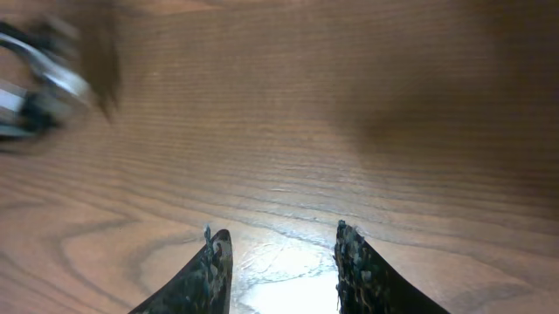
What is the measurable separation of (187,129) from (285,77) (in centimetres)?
9.0

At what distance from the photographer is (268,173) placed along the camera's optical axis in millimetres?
209

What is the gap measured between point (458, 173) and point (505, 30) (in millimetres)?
89

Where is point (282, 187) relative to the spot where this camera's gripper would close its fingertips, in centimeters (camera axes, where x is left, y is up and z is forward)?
(-0.4, 1.2, 11.0)

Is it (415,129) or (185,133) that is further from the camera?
(185,133)

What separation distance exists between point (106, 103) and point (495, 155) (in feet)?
1.00

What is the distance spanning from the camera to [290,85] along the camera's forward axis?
206 mm

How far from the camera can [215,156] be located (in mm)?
222

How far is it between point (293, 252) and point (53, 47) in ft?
1.01

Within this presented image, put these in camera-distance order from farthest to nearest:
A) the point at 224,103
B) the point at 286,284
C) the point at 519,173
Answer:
the point at 224,103, the point at 286,284, the point at 519,173

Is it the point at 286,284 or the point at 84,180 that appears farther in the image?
the point at 84,180

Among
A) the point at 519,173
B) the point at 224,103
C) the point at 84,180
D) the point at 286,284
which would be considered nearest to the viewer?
the point at 519,173

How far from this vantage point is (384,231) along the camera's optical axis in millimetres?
183

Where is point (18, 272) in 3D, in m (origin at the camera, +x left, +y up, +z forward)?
(0.261, -0.119, 0.285)

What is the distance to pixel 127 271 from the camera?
0.24 metres

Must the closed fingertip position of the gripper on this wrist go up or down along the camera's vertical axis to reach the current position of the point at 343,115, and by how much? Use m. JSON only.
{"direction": "up", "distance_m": 0.062}

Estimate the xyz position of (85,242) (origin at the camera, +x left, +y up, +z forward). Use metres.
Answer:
(0.178, -0.081, 0.260)

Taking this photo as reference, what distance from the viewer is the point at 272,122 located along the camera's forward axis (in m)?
0.21

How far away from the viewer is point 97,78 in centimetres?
26.4

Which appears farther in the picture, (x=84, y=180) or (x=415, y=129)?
(x=84, y=180)

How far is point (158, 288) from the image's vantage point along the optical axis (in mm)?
233

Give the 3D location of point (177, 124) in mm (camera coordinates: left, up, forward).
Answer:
(82, 26, 234)

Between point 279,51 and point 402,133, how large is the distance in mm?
105

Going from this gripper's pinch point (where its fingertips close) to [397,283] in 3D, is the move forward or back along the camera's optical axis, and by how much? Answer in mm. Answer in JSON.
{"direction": "back", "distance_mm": 32}

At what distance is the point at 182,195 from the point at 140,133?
69mm

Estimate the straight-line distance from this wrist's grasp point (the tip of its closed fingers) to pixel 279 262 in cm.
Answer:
11.6

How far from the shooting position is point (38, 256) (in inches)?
10.92
